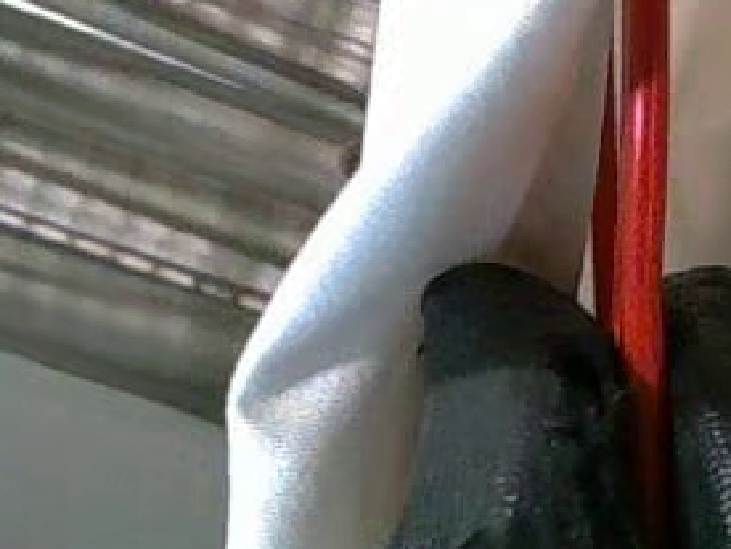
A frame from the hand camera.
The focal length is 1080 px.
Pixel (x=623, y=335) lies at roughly 8 cm from the camera.
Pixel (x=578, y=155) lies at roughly 10 cm from the camera.
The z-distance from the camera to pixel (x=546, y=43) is 9 cm.
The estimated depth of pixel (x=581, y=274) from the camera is 10 cm.
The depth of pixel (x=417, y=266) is 9 cm.
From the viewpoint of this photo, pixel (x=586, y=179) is 10 cm away.
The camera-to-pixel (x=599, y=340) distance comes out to 8 cm.
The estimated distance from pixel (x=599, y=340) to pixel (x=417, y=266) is 2 cm.
